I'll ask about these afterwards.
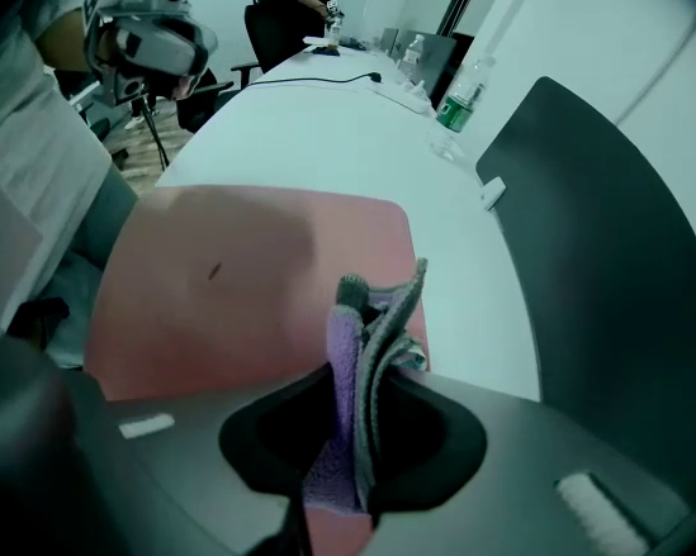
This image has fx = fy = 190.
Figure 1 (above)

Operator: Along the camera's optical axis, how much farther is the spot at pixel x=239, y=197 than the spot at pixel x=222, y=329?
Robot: Approximately 57 millimeters.
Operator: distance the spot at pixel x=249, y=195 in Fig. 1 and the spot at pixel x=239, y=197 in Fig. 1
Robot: Approximately 15 millimeters.
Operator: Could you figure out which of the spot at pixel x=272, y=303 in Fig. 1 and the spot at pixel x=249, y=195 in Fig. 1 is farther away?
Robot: The spot at pixel x=249, y=195 in Fig. 1.
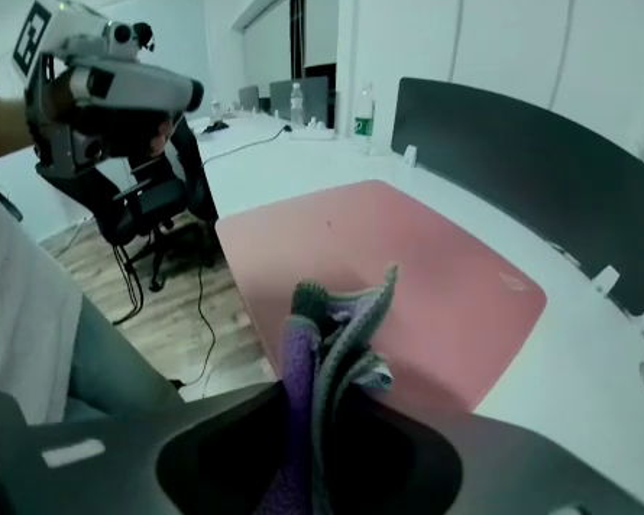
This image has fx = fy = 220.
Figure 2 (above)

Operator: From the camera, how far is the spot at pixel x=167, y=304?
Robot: Approximately 1119 millimeters.
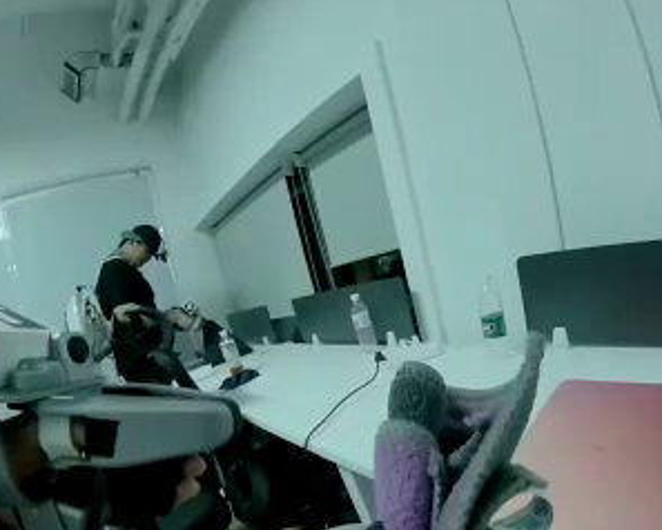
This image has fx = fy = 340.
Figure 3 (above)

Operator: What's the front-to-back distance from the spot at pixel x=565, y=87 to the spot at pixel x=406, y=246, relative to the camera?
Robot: Approximately 462 millimeters.
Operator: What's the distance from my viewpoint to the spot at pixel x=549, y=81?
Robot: Approximately 768 millimeters.
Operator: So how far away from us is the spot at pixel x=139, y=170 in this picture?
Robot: Approximately 2896 millimeters.
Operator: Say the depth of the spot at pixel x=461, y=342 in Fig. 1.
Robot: Approximately 201 millimeters.
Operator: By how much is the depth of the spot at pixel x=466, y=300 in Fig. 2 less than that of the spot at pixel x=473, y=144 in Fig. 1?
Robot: 168 millimeters.
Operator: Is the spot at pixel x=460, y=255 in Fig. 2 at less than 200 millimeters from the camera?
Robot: No.
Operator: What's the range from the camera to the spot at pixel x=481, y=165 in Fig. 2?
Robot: Approximately 463 millimeters.
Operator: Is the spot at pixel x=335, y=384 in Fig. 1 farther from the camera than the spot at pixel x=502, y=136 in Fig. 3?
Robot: No.
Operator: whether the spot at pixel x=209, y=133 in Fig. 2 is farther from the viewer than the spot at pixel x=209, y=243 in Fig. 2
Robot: No.
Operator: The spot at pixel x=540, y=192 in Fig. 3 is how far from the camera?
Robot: Approximately 826 millimeters.
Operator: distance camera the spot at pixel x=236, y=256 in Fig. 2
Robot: Approximately 308 millimeters.
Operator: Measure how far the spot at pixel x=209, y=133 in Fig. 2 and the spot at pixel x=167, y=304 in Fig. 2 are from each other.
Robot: Approximately 1066 millimeters.
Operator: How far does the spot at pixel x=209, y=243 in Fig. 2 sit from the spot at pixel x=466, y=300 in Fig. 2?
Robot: Approximately 1602 millimeters.
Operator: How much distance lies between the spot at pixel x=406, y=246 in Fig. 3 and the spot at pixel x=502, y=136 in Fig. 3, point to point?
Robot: Approximately 485 millimeters.
